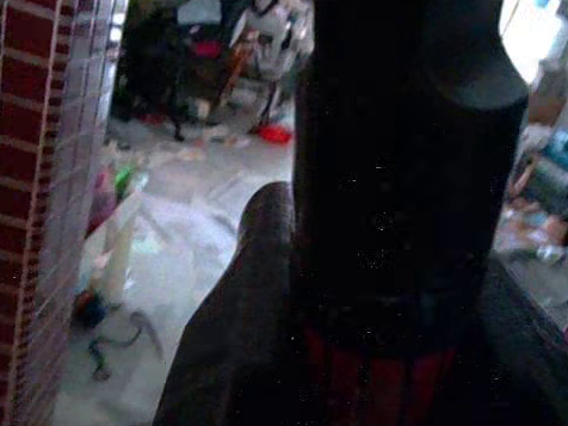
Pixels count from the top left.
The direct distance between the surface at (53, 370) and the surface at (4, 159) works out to 0.41 m.
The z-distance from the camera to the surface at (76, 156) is 0.63 m.
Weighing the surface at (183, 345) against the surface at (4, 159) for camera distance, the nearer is the surface at (183, 345).
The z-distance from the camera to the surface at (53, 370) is 0.82 m.
